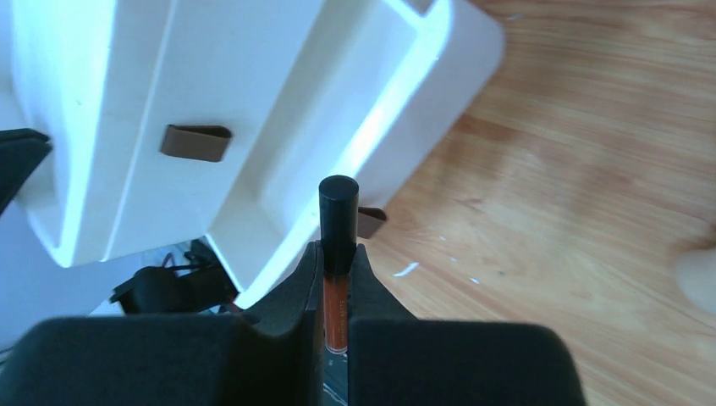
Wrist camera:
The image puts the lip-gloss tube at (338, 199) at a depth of 116 mm.
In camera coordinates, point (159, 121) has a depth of 188 mm.
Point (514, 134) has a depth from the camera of 289 mm.
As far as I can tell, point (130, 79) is 161 mm from the camera.
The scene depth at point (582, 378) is 286 mm.
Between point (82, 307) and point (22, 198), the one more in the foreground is point (22, 198).
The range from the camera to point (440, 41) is 160 mm.
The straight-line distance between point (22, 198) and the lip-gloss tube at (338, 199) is 278 mm.
